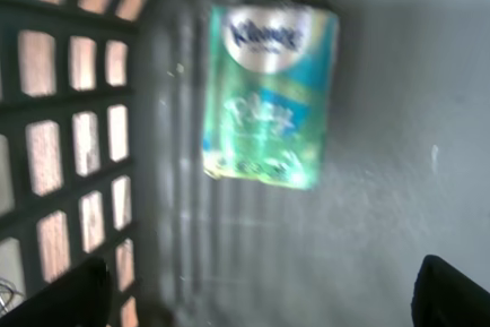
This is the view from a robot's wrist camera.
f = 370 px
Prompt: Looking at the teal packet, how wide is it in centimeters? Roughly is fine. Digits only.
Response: 5

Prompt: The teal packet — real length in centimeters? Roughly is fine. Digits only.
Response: 7

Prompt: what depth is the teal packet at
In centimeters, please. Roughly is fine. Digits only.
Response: 15

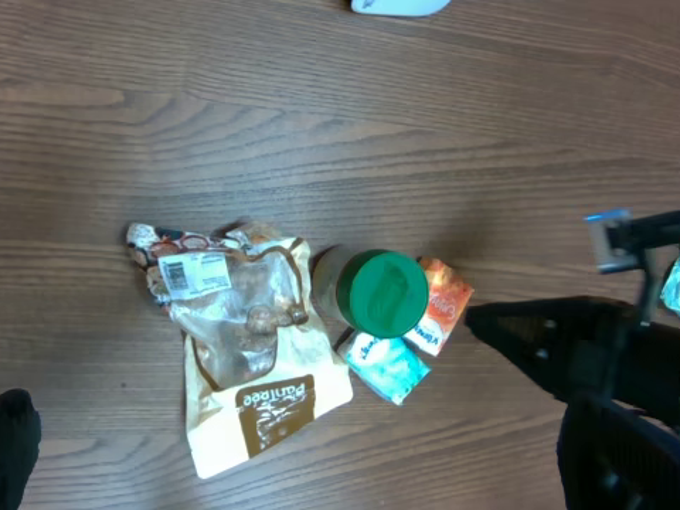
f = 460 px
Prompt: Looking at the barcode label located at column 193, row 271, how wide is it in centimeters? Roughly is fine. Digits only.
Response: 5

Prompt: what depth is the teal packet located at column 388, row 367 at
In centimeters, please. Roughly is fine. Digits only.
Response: 41

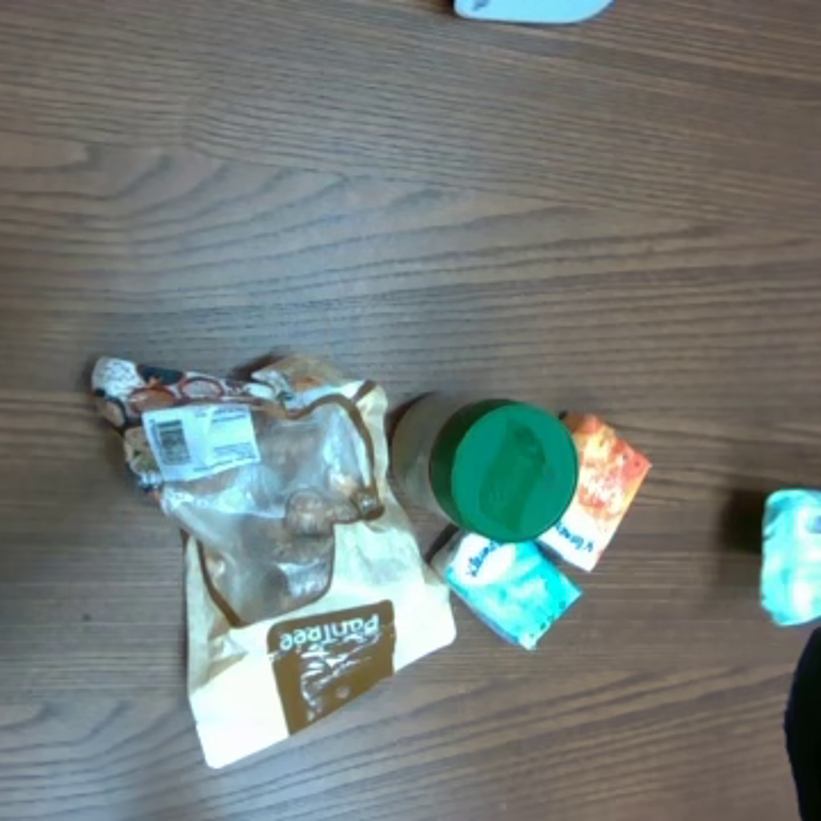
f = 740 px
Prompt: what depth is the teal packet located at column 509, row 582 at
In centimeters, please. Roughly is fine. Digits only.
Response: 41

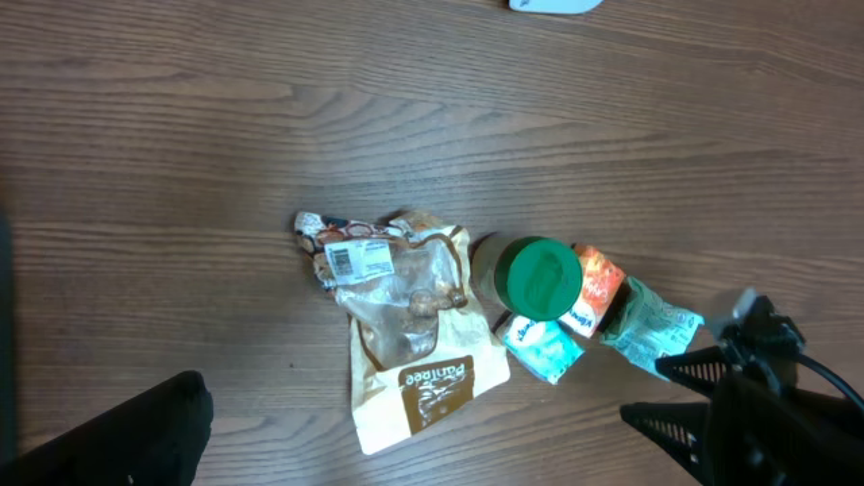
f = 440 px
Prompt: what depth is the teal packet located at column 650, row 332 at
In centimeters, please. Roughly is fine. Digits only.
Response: 44

